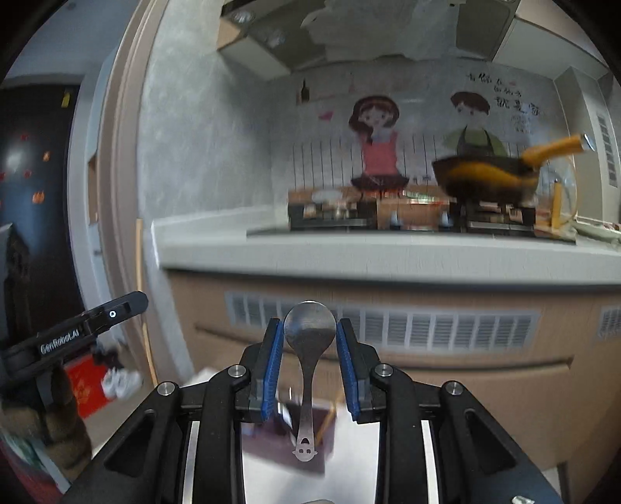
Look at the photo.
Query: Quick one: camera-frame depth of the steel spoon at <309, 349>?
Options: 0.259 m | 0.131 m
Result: 0.131 m
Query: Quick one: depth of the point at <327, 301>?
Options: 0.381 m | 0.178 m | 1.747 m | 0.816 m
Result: 0.381 m
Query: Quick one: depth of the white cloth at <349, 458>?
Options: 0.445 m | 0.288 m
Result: 0.288 m
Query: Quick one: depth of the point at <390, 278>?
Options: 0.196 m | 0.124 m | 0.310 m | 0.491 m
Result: 0.310 m
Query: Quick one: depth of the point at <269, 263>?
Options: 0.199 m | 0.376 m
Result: 0.376 m
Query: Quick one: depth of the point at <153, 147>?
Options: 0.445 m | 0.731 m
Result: 0.445 m
